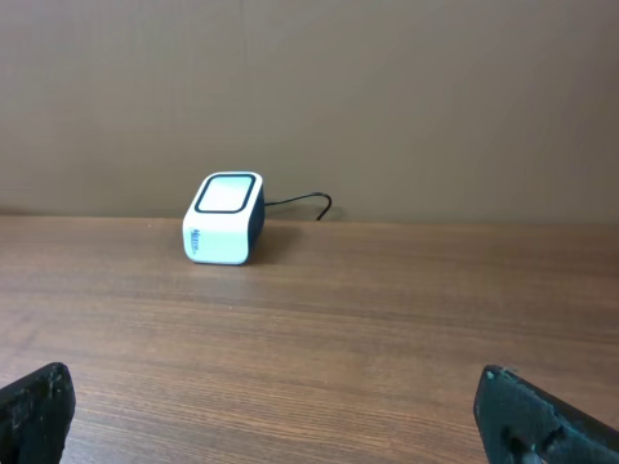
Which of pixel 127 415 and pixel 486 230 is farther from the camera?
pixel 486 230

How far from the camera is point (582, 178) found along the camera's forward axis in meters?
0.562

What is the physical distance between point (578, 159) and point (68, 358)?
630mm

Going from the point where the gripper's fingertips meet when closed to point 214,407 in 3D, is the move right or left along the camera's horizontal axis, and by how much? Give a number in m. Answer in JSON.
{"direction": "left", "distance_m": 0.066}

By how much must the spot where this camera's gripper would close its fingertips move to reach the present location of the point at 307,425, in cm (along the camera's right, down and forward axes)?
(0.6, 10.7, 21.2)

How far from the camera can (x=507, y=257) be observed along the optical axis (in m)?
0.515

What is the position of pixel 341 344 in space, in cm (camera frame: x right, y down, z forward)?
(2.8, 10.3, 38.5)

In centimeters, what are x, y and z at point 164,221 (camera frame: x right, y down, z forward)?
(-24.1, -1.8, 67.8)

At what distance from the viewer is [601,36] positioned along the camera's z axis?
19.45 inches

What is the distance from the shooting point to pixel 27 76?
0.638m

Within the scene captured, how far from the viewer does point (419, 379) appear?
34.5 cm

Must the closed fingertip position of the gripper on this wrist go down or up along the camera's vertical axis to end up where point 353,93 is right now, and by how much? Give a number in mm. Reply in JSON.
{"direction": "up", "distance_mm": 220}

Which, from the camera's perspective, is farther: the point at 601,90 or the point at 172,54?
the point at 172,54

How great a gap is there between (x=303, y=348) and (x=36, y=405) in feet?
1.047

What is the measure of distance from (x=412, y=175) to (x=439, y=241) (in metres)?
0.103

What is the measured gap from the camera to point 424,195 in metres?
0.608

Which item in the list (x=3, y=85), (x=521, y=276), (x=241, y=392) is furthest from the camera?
(x=3, y=85)

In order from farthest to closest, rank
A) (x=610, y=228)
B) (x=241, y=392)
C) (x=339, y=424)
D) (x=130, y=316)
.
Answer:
1. (x=610, y=228)
2. (x=130, y=316)
3. (x=241, y=392)
4. (x=339, y=424)

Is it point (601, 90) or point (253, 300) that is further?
point (601, 90)

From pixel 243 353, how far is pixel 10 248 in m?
0.483

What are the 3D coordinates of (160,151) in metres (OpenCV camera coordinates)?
(-0.239, -0.129, 0.653)

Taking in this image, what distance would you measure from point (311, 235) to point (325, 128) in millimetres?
152

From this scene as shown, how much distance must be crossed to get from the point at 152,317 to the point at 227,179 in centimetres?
22.5

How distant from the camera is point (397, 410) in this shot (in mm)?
317

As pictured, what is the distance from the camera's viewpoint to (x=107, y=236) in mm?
637

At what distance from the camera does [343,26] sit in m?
0.532

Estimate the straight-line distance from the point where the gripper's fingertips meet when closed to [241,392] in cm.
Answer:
26.4
